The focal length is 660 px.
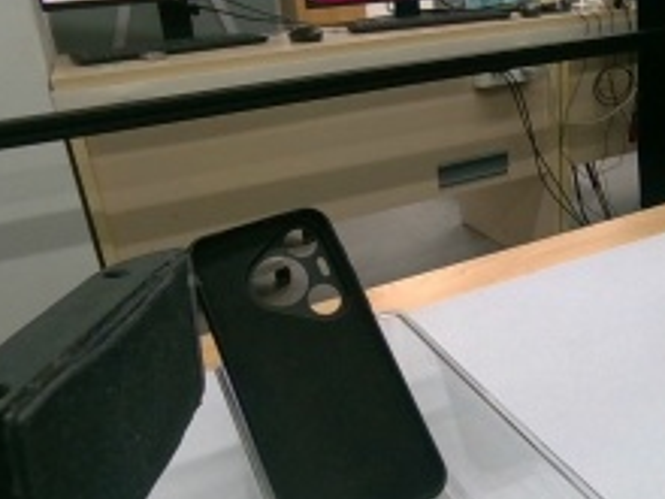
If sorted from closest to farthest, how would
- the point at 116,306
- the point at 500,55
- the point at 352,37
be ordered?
1. the point at 116,306
2. the point at 500,55
3. the point at 352,37

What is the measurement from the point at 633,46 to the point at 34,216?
1.29 metres

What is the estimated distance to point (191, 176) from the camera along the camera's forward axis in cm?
148.7

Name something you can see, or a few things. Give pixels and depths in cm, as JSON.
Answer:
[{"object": "case", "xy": [312, 385], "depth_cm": 33.1}, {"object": "wooden desk", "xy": [370, 143], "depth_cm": 158.7}]

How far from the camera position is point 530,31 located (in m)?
1.60

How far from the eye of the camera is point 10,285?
1.41 meters

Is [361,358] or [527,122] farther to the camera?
[527,122]

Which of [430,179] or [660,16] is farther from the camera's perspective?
[430,179]

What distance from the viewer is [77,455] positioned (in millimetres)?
69

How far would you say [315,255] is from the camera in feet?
1.19

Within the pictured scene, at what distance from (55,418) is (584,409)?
354mm

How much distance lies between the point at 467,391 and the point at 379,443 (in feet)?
0.19

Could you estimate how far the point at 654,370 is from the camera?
1.268ft

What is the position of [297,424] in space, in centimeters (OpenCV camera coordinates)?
(-1.5, 8.4, 32.2)

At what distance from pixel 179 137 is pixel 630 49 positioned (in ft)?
3.25

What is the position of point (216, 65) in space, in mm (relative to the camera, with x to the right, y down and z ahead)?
(-235, -384, 1404)

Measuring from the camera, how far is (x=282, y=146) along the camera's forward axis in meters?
1.52

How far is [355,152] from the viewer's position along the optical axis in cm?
158.3
